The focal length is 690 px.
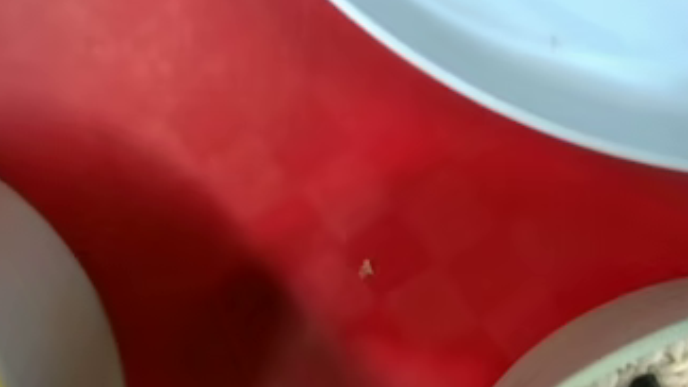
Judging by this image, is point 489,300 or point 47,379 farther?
point 489,300

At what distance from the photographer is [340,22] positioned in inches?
4.63

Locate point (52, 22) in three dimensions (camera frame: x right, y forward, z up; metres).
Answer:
(-0.052, 0.124, 0.031)

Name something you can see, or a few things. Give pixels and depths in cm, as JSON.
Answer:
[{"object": "mint rice bowl", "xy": [665, 292], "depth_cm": 11.2}]

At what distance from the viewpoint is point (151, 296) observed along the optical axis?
12.9 cm

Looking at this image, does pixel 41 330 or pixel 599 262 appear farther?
pixel 599 262

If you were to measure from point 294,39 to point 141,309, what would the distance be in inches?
2.28

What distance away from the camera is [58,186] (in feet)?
0.422

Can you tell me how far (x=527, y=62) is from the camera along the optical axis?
10.9 cm

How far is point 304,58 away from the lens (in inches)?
4.70

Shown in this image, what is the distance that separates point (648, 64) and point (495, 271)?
0.041 meters

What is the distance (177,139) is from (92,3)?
2.8 centimetres

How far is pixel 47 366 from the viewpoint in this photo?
0.094 m

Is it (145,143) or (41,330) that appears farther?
(145,143)

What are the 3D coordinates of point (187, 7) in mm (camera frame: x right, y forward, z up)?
(-27, 121, 32)

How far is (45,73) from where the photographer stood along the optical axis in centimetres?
12.6

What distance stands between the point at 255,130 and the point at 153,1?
0.094 feet

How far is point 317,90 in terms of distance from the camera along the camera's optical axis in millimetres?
120
